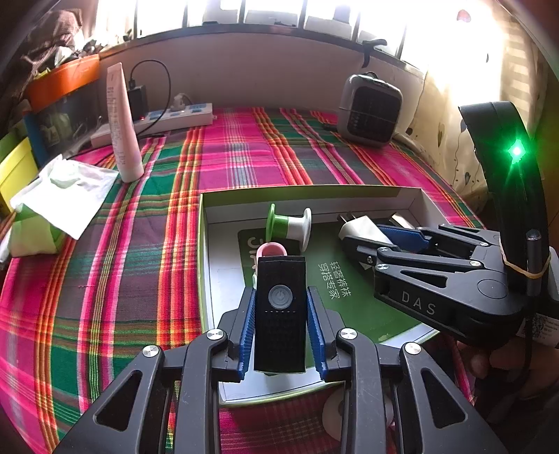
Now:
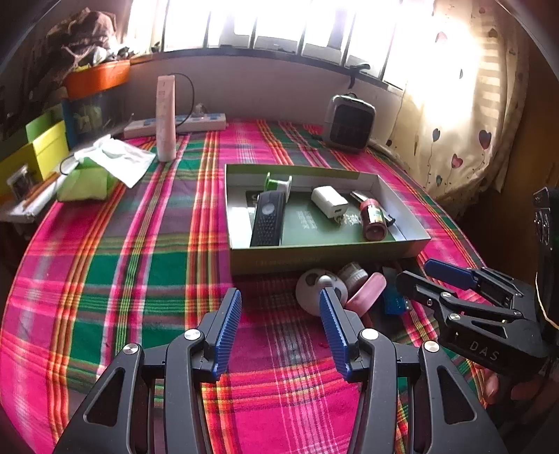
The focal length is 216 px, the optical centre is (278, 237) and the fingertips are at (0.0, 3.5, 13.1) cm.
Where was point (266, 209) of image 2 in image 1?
[277, 297]
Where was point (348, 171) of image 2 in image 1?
[384, 187]
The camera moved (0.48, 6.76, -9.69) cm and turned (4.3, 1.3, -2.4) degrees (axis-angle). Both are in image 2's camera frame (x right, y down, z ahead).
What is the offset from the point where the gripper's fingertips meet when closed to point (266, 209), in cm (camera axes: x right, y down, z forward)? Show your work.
Same point in image 1: (277, 297)
Lens distortion: small
Without the rotation = (277, 297) rotated by (-4.3, -1.3, 2.4) degrees = (269, 315)
Disparity in y = 315 − 209 = 106 px
Pixels from centre = 315 − 237 = 78 px
Depth = (focal length × move down − pixels from centre × move ahead) ÷ disparity = (216 × 6.76 − 78 × (-9.69)) ÷ 106 = (1460.16 − (-755.82)) ÷ 106 = 2215.98 ÷ 106 = 20.9 cm
Right of the camera ≈ -1.3 cm
Down from the camera ≈ -2.8 cm
Offset = (right, down, depth) − fingertips = (-1.3, -2.8, 20.9) − (0.0, 3.5, 13.1) = (-1.3, -6.3, 7.8) cm
Would the fingertips close on that exact spot? no
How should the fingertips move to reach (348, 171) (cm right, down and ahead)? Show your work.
Same point in image 1: (384, 187)
Lens distortion: large, but it has little effect on this depth
Without the rotation = (384, 187) rotated by (-4.3, -1.3, 2.4) degrees = (378, 209)
Disparity in y = 209 − 171 = 38 px
Pixels from centre = 209 − 237 = -28 px
Depth = (focal length × move down − pixels from centre × move ahead) ÷ disparity = (216 × 6.76 − (-28) × (-9.69)) ÷ 38 = (1460.16 − 271.32) ÷ 38 = 1188.84 ÷ 38 = 31.3 cm
Right of the camera ≈ 10.8 cm
Down from the camera ≈ -10.2 cm
Offset = (right, down, depth) − fingertips = (10.8, -10.2, 31.3) − (0.0, 3.5, 13.1) = (10.8, -13.7, 18.2) cm
Would the fingertips close on that exact spot? no
